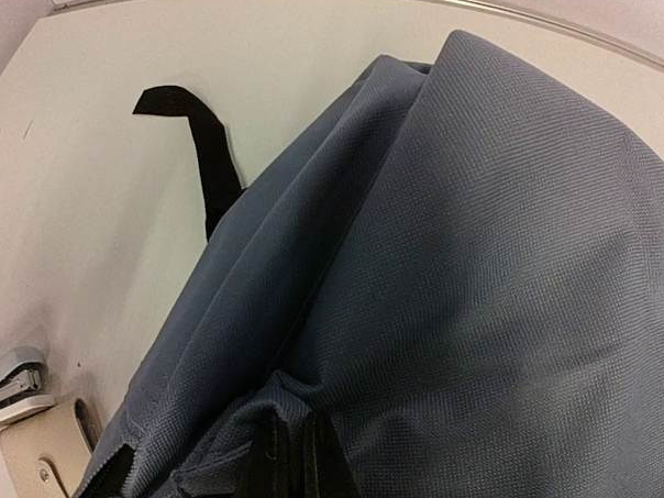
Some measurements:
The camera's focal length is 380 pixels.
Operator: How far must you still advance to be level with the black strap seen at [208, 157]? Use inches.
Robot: Approximately 7.8 in.
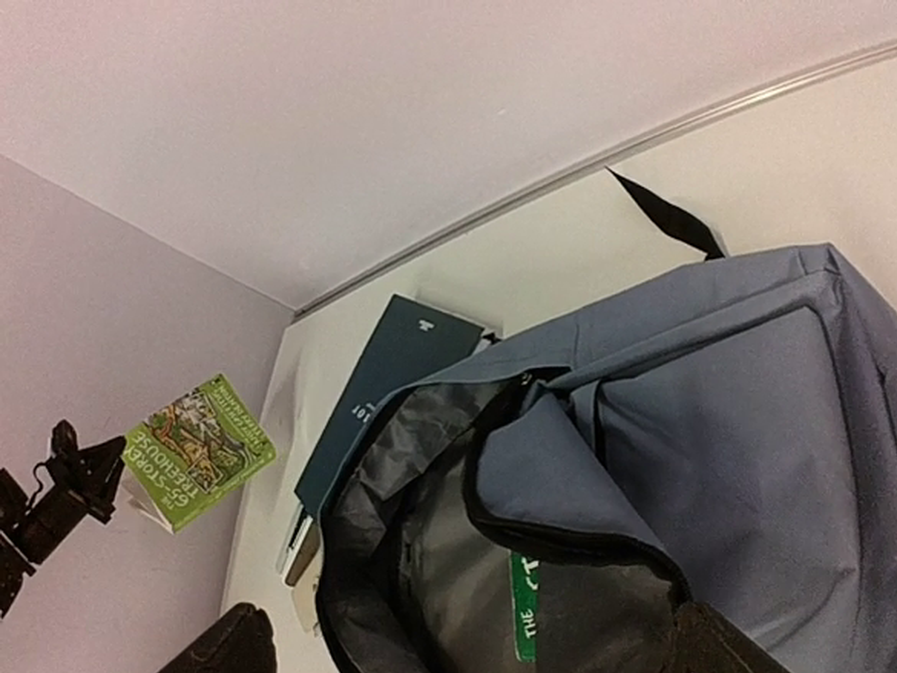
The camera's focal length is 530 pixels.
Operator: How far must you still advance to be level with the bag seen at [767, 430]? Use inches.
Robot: Approximately 5.5 in.
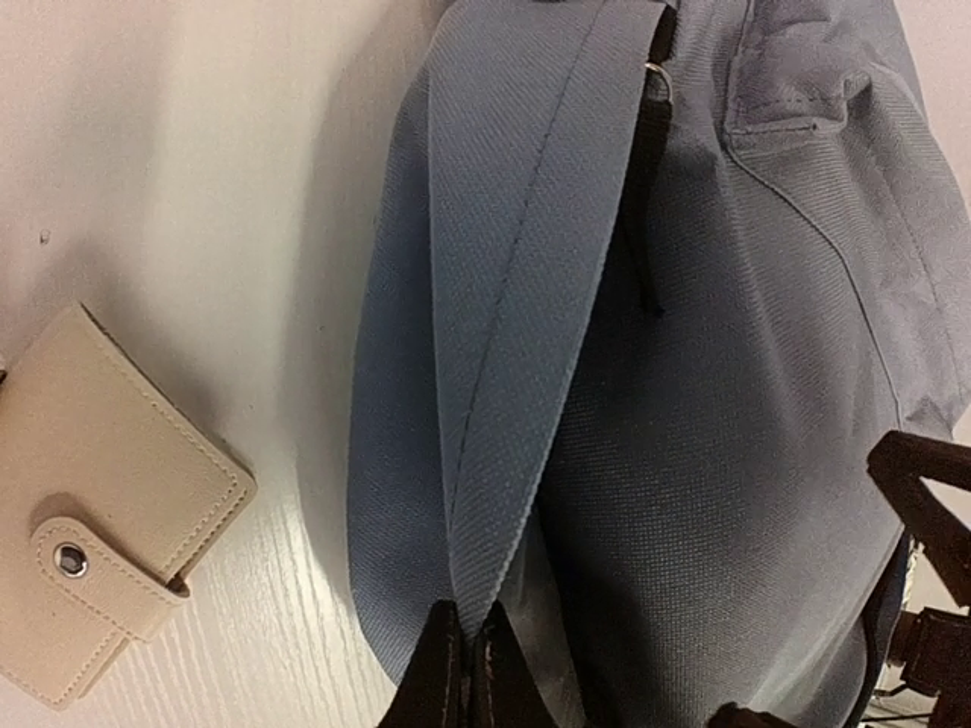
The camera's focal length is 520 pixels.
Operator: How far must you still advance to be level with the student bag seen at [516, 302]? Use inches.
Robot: Approximately 0.8 in.
